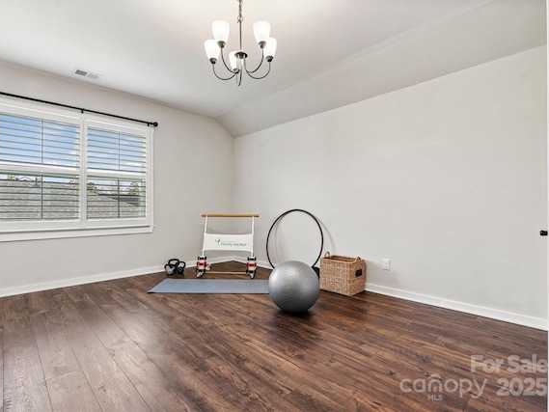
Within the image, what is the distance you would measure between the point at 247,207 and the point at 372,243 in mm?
2391

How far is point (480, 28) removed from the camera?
2.47m

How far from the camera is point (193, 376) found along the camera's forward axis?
1.71 meters

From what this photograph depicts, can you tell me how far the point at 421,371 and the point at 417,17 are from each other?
2.73 m

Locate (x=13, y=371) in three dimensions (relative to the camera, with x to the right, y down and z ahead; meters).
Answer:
(-1.63, 1.04, 1.70)

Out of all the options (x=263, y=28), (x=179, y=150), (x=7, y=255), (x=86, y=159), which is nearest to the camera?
(x=263, y=28)

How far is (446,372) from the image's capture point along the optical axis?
1.81 meters

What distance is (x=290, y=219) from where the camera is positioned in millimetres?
4443

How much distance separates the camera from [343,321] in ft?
8.45

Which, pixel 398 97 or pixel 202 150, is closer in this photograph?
pixel 398 97

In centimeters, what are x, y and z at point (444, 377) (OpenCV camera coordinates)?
(102, 103, 176)

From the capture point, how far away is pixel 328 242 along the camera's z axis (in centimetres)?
395

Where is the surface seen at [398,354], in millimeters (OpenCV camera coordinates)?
(862, 1035, 2023)

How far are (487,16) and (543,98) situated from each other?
2.67 ft

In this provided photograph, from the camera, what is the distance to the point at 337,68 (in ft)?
10.9

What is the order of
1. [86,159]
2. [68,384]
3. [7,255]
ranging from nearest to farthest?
[68,384], [7,255], [86,159]

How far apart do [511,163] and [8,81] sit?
5.29m

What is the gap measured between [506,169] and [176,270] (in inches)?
163

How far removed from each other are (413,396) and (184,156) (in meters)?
4.30

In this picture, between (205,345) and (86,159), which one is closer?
(205,345)

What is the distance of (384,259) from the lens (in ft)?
11.2

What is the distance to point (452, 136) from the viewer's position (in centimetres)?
291

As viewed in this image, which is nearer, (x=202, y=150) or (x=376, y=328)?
(x=376, y=328)
